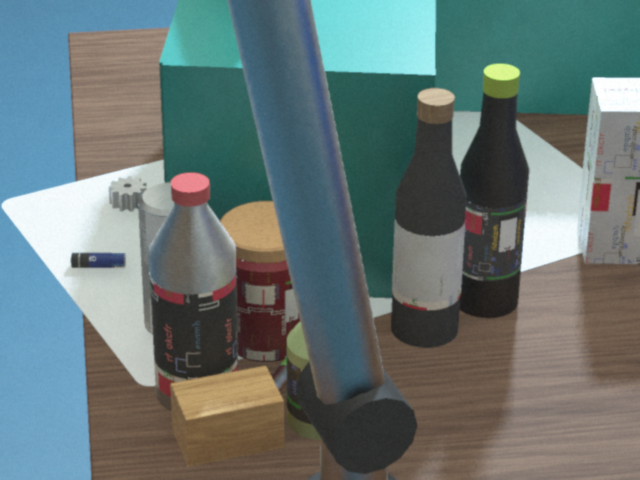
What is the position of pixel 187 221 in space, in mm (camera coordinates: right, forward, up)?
(-104, 1371, 14)

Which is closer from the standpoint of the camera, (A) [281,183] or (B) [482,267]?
(A) [281,183]

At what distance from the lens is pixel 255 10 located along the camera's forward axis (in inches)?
41.23

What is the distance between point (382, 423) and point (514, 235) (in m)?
0.351

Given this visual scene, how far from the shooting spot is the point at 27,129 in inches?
140.08

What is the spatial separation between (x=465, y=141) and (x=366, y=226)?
12.81 inches

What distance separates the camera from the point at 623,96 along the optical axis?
62.51 inches

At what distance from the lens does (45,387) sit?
2.825 meters

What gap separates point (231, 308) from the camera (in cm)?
141.5

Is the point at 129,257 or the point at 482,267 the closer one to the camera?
the point at 482,267

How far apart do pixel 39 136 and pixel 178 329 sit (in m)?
2.195

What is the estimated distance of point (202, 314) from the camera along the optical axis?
1.396 meters

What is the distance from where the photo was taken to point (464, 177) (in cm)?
151.6

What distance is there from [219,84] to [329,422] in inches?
14.96

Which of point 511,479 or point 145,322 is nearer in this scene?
point 511,479

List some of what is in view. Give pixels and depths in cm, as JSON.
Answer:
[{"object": "gear", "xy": [126, 193], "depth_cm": 171.6}, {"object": "block", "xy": [227, 415], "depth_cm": 137.9}]

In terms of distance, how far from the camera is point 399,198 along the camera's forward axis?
1.476 m

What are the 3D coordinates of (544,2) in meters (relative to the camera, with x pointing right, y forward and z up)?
(0.234, 1.830, 0.248)
